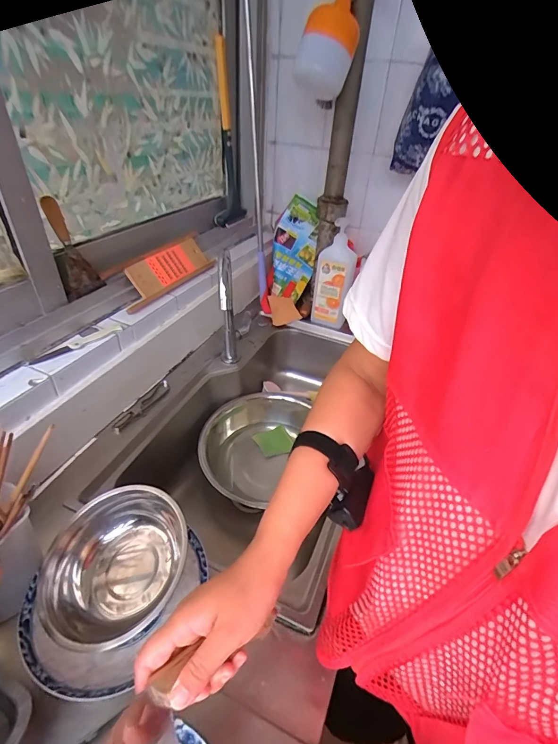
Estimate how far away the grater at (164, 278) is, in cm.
88.5
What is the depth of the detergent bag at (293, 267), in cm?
117.7
